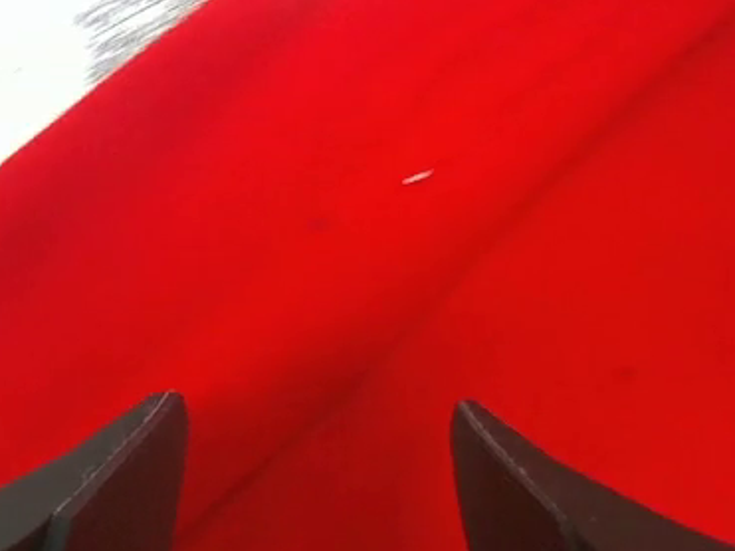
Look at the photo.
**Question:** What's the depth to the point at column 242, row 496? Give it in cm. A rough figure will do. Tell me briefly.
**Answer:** 19 centimetres, roughly.

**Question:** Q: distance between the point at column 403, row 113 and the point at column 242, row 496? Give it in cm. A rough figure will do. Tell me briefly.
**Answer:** Around 10 centimetres, point to point.

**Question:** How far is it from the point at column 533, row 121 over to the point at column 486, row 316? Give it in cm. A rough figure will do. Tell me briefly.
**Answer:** Looks like 5 centimetres.

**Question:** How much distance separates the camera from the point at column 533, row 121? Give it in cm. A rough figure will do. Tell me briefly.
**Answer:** It's about 20 centimetres away.

